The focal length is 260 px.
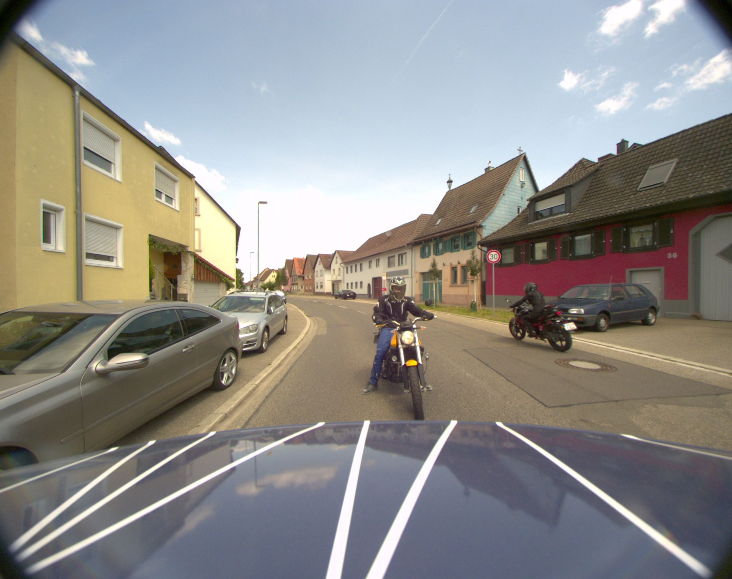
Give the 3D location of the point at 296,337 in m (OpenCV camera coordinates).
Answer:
(-2.55, 1.60, 9.21)

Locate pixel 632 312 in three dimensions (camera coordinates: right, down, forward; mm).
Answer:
(8100, 602, 7845)

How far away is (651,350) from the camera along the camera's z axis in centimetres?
597

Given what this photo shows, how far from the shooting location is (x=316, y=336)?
31.6 ft

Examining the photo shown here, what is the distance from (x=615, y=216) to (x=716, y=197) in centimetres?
263

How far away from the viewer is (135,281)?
28.7 ft

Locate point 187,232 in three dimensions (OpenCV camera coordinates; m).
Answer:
(-8.27, -2.73, 11.82)

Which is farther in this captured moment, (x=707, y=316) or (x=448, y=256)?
(x=448, y=256)

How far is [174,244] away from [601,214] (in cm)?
1883

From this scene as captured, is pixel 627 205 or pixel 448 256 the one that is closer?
pixel 627 205

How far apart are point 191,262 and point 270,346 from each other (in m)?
7.73

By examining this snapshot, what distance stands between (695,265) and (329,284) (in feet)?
168

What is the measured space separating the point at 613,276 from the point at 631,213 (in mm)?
2775

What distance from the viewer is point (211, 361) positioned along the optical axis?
3.59 metres

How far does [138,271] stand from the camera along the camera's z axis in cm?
889

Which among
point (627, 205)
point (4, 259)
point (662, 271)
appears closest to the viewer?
point (4, 259)

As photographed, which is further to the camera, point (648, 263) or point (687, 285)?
point (648, 263)

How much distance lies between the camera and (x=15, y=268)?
5.49 meters

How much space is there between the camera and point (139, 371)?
2.58m

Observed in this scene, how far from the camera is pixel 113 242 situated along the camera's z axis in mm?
8024

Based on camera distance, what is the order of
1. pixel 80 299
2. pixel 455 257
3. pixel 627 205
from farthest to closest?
1. pixel 455 257
2. pixel 627 205
3. pixel 80 299

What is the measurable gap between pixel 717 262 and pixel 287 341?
1521cm

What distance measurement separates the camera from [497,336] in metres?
8.22
